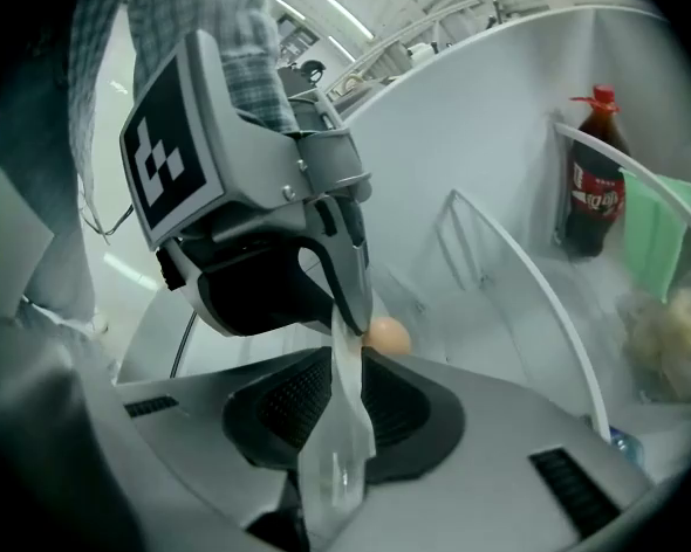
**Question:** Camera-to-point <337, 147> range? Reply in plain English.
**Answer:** Approximately 88 millimeters.

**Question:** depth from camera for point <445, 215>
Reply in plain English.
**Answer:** 232 millimeters or so.

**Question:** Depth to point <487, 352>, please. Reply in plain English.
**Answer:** Roughly 300 millimeters from the viewpoint.

